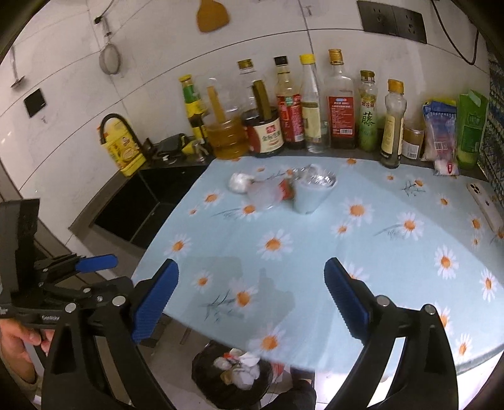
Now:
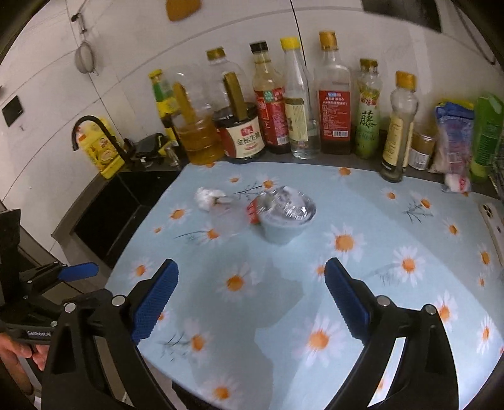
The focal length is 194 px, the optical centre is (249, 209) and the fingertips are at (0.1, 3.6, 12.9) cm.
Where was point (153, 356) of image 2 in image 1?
[196, 320]
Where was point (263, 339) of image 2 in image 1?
[303, 288]
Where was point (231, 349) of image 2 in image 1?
[275, 299]
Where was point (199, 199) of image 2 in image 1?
[234, 182]
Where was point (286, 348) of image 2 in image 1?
[323, 293]
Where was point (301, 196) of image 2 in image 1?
[325, 170]
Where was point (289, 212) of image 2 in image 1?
[317, 180]
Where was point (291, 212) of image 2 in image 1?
[318, 180]
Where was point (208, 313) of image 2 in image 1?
[251, 271]
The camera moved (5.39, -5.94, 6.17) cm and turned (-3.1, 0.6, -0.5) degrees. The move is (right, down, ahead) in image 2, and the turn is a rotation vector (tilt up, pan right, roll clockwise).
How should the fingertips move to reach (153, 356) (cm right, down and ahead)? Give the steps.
Match in image 1: (196, 320)
Lens distortion: too large to triangulate
Depth by eye ≈ 19.2 cm
Right of the camera ≈ -13.9 cm
Down from the camera ≈ 21.2 cm
Offset = (right, down, depth) - fingertips = (-13.9, 21.2, 19.2) - (0.1, 3.6, 12.9) = (-14.0, 17.6, 6.3) cm
Is that point where the fingertips would close? no
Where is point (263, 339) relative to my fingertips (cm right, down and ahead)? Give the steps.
Match in image 1: (303, 288)
Lens distortion: too large to triangulate
Depth by eye ≈ 19.1 cm
Right of the camera ≈ 1.7 cm
Down from the camera ≈ 15.4 cm
Offset = (right, down, depth) - fingertips = (1.7, 15.4, 19.1) - (0.1, 3.6, 12.9) = (1.6, 11.8, 6.2) cm
Is that point where the fingertips would close? no
